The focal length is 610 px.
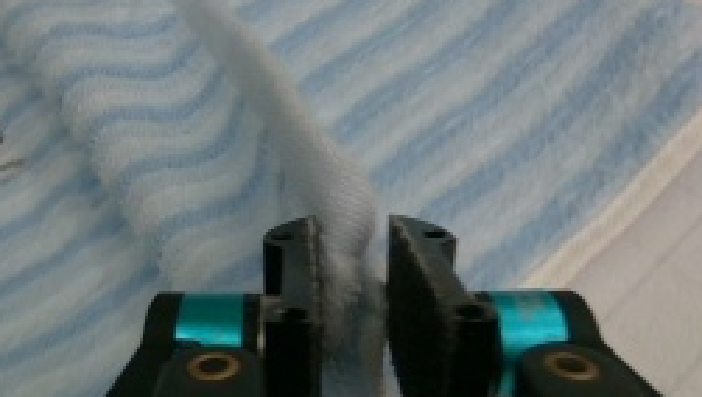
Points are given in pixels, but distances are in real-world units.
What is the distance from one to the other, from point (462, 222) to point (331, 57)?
0.068 m

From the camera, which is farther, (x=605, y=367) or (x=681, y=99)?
(x=681, y=99)

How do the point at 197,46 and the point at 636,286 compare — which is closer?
the point at 636,286

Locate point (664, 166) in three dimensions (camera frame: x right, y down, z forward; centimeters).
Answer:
(8.3, -0.8, 17.2)

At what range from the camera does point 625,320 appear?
143 mm

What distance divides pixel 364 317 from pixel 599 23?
149 millimetres

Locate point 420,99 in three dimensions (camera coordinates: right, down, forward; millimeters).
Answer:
(20, -28, 182)

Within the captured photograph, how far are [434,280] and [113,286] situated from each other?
0.088 meters

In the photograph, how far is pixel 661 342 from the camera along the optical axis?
140 mm

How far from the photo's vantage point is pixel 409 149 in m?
0.171

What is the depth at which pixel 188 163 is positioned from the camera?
0.146m

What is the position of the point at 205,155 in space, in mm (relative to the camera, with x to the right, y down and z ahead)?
(-36, -11, 149)

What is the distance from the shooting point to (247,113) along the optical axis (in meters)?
0.153

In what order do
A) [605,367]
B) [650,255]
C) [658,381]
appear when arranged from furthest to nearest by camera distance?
1. [650,255]
2. [658,381]
3. [605,367]

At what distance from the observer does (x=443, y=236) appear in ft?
0.320

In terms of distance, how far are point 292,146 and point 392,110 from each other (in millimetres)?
56

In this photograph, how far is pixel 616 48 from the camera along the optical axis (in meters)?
0.199

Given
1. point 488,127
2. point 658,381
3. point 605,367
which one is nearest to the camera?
point 605,367

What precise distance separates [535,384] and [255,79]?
0.113 metres

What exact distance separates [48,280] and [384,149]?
9.4 centimetres

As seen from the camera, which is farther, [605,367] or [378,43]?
[378,43]

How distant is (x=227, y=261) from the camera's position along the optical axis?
0.126 metres

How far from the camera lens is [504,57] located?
0.639 ft
